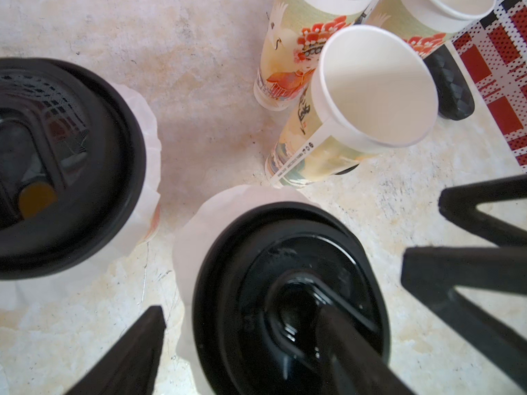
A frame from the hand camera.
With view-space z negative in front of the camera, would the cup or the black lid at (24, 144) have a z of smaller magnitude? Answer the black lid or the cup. The black lid.
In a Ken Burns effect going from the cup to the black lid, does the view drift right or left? Left.
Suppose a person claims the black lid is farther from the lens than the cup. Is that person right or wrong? Wrong.
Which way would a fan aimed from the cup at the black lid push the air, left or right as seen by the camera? Left.
